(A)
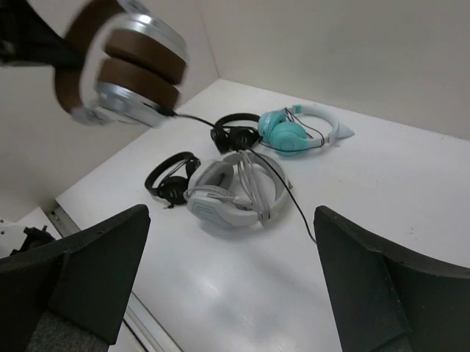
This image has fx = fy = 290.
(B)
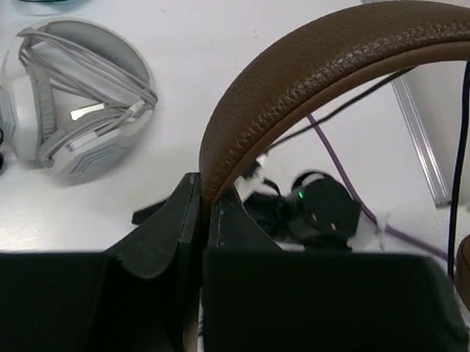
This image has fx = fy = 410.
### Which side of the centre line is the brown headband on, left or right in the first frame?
Left

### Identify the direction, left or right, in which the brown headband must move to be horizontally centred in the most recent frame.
Left

